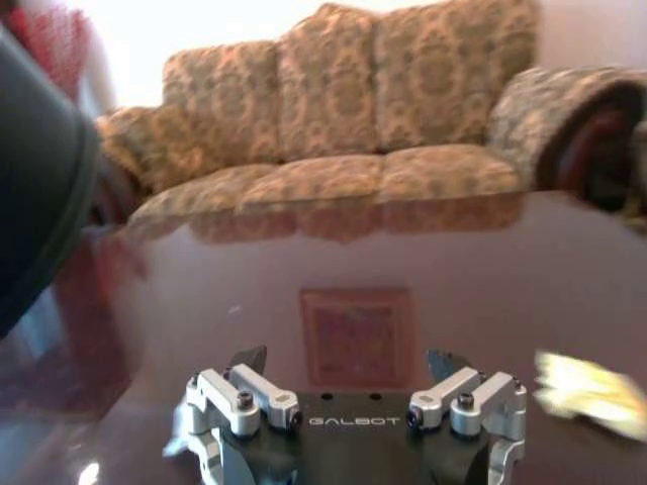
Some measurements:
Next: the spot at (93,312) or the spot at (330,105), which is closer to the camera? The spot at (93,312).
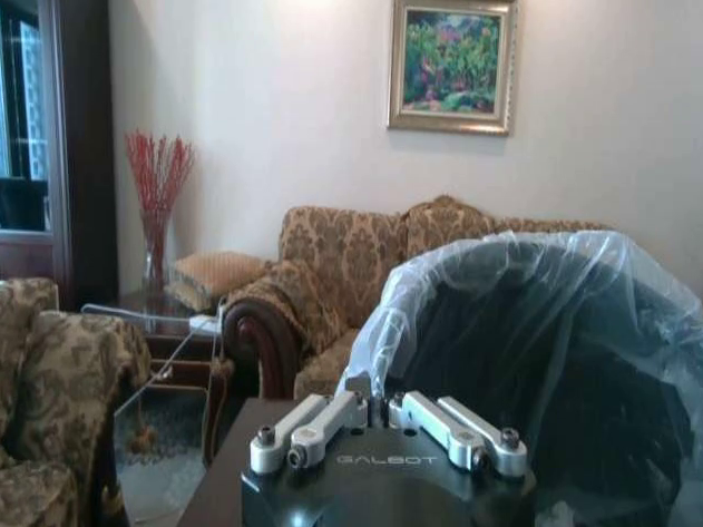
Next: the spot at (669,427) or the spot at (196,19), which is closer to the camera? The spot at (669,427).
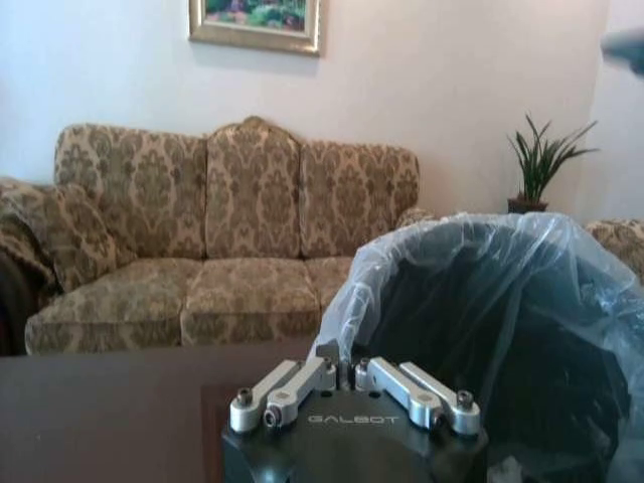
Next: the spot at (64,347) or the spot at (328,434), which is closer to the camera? The spot at (328,434).
